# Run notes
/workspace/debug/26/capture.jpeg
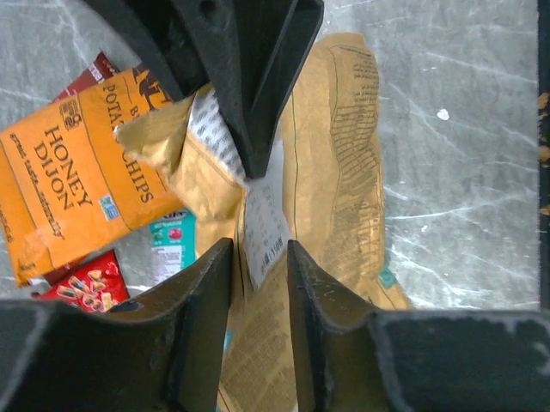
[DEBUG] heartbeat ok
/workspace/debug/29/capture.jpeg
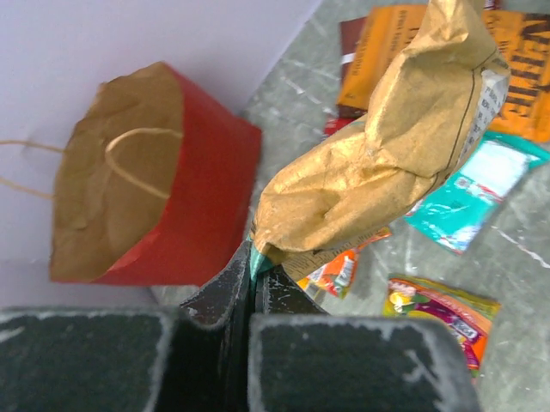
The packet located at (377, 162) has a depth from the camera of 0.116m.
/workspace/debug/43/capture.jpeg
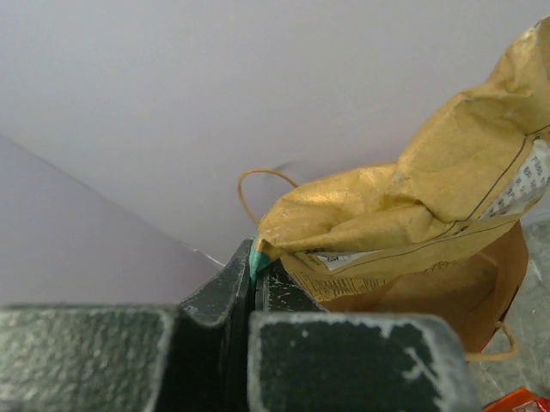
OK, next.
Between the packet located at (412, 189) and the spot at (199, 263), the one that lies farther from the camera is the spot at (199, 263).
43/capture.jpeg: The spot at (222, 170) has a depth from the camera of 0.418m.
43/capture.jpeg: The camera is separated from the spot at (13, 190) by 0.350m.
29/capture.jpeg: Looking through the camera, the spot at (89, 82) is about 0.480m away.
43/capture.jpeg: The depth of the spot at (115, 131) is 0.361m.
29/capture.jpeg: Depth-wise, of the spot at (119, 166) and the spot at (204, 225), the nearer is the spot at (204, 225).
